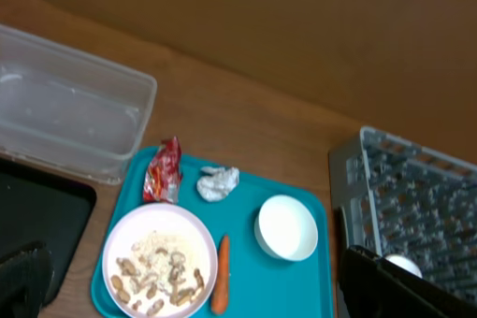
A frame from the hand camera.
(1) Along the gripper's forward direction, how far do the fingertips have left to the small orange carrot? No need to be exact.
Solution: Around 10 inches.
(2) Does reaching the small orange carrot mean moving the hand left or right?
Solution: Right.
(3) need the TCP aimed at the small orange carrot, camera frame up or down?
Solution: Down.
